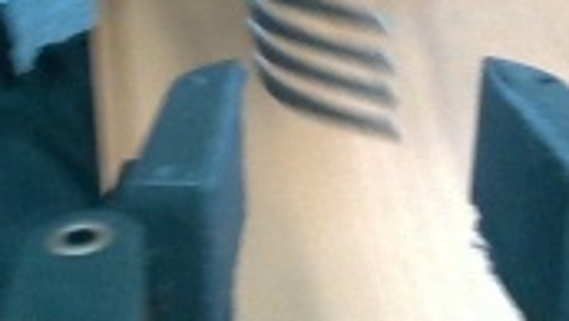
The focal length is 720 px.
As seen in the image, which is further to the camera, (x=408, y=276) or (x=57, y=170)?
(x=57, y=170)

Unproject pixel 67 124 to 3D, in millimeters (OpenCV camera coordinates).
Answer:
(-94, -16, 315)

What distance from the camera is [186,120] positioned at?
88mm

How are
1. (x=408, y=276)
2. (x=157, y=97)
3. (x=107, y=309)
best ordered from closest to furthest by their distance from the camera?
(x=107, y=309)
(x=408, y=276)
(x=157, y=97)

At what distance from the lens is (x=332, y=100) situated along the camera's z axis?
25.9 centimetres

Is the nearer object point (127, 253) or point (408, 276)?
point (127, 253)

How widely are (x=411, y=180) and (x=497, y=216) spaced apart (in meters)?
0.143

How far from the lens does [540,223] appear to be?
0.082 metres

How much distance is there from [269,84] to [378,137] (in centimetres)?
4.7

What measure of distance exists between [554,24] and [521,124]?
0.194 meters

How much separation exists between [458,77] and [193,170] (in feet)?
0.640

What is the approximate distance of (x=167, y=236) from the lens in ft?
0.249

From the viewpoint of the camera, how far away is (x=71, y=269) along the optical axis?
0.216 feet

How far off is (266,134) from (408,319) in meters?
0.082

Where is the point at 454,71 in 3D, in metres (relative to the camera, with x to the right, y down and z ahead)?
(0.061, -0.032, 0.257)

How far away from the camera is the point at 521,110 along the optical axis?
3.39 inches

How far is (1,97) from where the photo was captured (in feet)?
0.988

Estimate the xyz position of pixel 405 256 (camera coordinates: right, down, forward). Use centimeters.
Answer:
(3.7, 2.9, 22.4)

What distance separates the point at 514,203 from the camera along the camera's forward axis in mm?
89

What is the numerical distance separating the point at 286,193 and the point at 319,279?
3.3 cm

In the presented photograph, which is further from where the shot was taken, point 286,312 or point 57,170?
point 57,170

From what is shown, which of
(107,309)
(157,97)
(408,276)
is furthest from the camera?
(157,97)

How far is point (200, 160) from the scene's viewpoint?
3.09 inches
